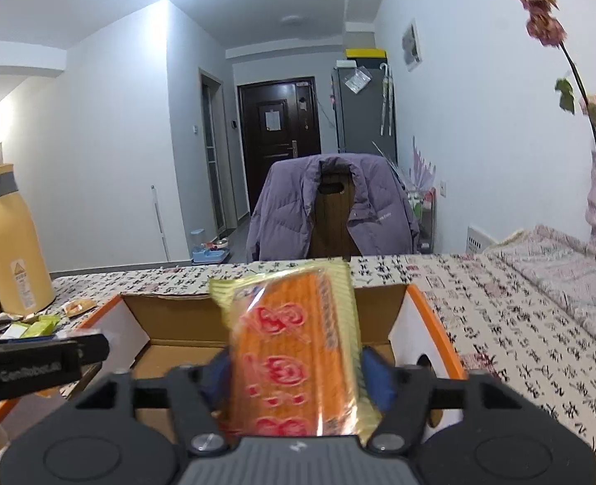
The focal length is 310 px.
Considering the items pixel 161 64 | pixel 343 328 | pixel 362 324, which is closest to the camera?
pixel 343 328

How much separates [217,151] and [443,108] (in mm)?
2976

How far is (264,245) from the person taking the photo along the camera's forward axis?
1.138 meters

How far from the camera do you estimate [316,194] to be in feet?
3.677

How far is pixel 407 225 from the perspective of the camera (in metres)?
1.076

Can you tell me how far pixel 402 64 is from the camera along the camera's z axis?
7.061 feet

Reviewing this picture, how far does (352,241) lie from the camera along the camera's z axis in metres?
1.103

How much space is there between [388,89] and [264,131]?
2.347 m

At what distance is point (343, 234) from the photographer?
1110 millimetres

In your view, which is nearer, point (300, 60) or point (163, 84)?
point (163, 84)

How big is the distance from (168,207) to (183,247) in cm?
39.7

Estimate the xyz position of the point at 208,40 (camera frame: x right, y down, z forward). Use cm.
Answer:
(-113.2, -265.1, 324.0)

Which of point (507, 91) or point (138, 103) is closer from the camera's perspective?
point (507, 91)

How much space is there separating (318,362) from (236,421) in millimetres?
42

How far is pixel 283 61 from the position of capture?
13.461 ft

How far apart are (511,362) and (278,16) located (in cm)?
407.1

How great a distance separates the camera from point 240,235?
12.317 feet

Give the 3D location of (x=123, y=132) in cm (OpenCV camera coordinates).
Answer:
(-163.0, -109.0, 243.8)

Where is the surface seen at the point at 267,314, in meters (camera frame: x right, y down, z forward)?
(-0.015, 0.034, 0.142)

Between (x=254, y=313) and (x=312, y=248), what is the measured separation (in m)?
1.017

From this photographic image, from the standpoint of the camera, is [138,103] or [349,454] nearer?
[349,454]

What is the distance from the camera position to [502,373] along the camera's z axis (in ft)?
0.758

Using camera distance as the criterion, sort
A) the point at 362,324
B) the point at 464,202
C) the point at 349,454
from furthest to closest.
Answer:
the point at 464,202, the point at 362,324, the point at 349,454
